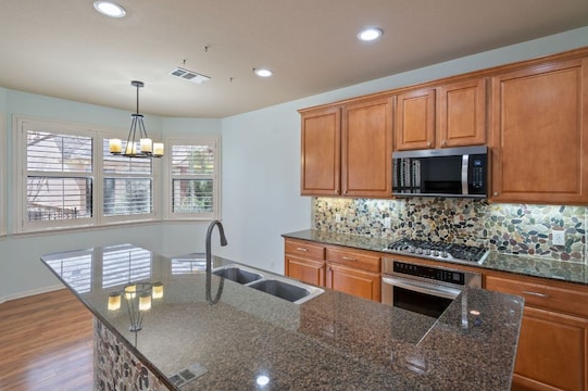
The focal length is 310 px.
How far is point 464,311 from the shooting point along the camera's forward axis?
4.31 ft

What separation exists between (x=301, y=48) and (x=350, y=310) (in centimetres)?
217

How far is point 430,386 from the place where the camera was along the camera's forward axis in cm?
79

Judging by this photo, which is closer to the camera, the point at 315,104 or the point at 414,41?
the point at 414,41

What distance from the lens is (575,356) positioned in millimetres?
2022

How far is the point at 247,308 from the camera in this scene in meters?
1.33

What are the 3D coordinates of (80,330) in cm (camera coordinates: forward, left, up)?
(323, 223, -141)

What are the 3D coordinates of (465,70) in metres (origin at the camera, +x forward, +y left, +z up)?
(2.89, -1.57, 1.16)

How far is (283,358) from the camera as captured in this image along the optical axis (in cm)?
91

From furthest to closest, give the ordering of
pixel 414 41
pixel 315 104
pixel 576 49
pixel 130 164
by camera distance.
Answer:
1. pixel 130 164
2. pixel 315 104
3. pixel 414 41
4. pixel 576 49

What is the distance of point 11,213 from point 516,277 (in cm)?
547

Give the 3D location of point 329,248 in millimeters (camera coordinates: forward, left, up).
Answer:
(3207, -360, -532)

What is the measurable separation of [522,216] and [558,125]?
776 millimetres

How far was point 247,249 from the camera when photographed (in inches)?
200

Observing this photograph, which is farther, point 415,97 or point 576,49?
point 415,97

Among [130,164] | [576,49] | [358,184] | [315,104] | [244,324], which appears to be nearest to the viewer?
[244,324]

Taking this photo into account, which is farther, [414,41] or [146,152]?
[146,152]

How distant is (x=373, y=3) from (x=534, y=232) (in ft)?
7.13

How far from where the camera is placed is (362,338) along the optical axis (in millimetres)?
1096

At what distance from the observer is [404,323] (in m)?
1.26

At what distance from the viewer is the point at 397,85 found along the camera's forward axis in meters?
3.34

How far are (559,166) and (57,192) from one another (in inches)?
220

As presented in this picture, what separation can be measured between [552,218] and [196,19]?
3087 millimetres
